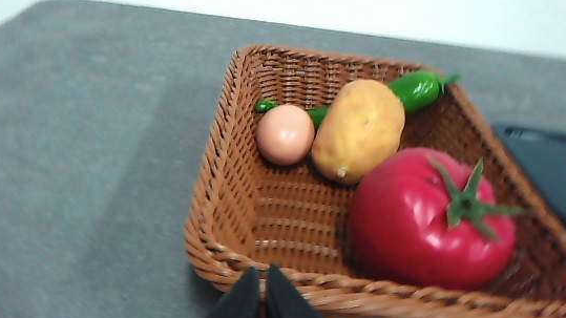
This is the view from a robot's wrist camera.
Q: After a horizontal flip of the image, would the tomato near (430, 219) sit on the left side of the pale egg near (284, 135)?
a) no
b) yes
A: b
Q: If you're looking at the green pepper near (414, 89) in the image and want to look at the pale egg near (284, 135) next, which way do you shift your gaze, right or left?
a) left
b) right
A: a
